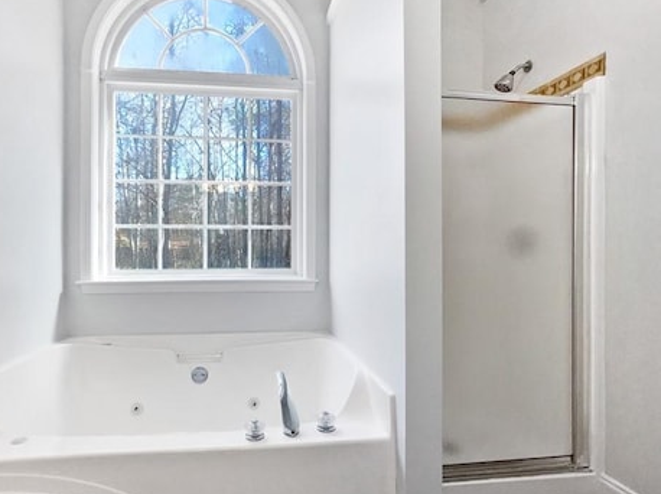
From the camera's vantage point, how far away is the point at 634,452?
1660 millimetres

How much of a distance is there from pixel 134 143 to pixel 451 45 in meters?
1.98

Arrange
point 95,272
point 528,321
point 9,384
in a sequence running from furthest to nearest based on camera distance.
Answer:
point 95,272 → point 528,321 → point 9,384

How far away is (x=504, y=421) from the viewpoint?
178cm

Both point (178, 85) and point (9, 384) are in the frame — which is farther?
point (178, 85)

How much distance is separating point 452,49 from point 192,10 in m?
1.57

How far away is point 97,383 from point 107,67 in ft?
5.52

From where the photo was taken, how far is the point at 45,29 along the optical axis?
1844mm

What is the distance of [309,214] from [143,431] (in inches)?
53.6

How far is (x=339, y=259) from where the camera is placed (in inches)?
83.0

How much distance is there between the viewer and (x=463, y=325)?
1.76 meters

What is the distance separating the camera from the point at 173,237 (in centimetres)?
233

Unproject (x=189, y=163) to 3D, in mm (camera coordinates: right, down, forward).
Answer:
(-812, -474, 2354)

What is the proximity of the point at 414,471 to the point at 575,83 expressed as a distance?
1.74 metres

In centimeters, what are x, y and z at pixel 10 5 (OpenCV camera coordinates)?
(-126, -95, 155)

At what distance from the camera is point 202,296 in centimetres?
218

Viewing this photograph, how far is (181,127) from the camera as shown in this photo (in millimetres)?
2349

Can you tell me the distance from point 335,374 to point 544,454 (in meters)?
0.89

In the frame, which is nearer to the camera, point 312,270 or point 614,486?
point 614,486

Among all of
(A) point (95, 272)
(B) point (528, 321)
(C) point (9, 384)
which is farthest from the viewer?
(A) point (95, 272)

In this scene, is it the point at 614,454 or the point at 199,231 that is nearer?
the point at 614,454

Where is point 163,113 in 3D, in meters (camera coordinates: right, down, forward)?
(-0.95, -0.76, 2.33)

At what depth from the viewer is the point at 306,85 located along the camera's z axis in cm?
233
